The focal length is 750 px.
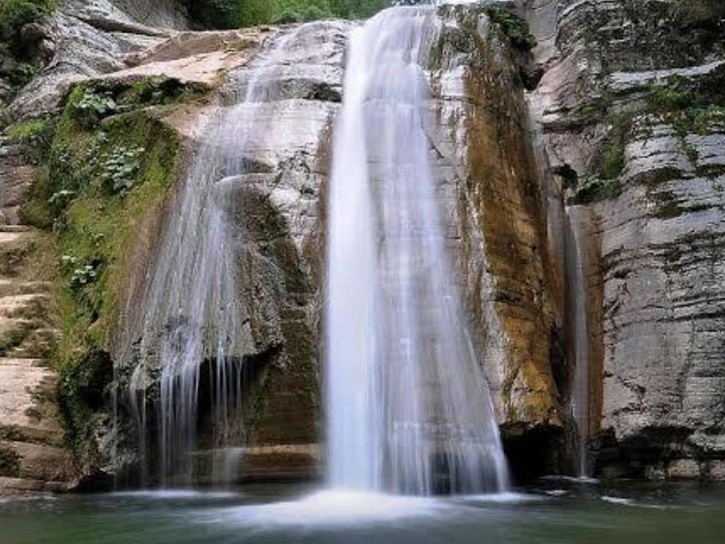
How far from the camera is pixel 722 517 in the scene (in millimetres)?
6004

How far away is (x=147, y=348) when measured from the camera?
861cm

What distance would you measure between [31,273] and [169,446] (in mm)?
3792

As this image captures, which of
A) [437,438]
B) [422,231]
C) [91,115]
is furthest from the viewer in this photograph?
[91,115]

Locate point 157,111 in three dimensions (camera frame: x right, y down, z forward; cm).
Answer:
(-302, -237, 1132)

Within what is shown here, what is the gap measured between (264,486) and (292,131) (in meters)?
4.96

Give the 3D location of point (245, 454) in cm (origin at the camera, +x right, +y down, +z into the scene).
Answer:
(-125, 196, 805)

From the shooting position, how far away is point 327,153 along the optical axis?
1028cm

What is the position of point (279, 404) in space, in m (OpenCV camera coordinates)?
(-0.90, 1.43, 8.09)

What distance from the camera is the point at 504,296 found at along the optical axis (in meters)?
8.78

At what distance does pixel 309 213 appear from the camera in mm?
9291

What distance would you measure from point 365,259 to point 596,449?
3862 mm

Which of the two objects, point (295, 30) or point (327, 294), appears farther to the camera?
point (295, 30)

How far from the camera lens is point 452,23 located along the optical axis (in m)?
12.7

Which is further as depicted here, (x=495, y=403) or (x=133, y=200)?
(x=133, y=200)

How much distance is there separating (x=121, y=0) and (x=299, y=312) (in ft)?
51.0

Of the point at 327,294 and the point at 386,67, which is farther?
the point at 386,67

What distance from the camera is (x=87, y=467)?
854 centimetres

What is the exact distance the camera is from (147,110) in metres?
11.3

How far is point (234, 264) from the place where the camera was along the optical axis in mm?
8911

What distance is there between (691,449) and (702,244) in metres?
2.70

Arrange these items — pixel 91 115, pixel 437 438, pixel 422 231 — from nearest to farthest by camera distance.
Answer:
pixel 437 438
pixel 422 231
pixel 91 115

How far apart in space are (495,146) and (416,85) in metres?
1.82
